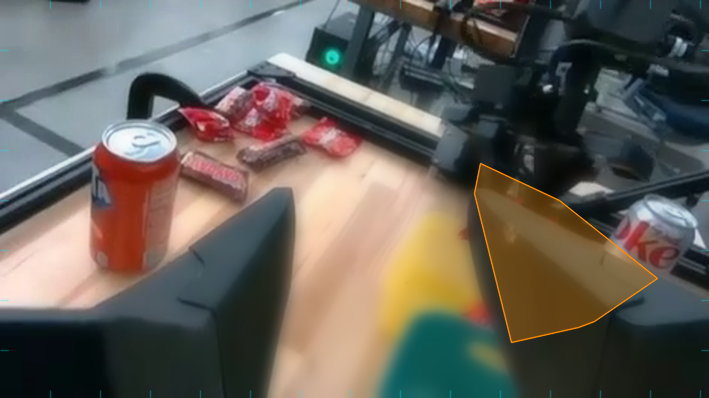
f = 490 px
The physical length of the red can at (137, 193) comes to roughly 13.0cm.
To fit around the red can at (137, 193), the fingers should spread 6.1cm.
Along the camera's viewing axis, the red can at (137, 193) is 37.3cm out.
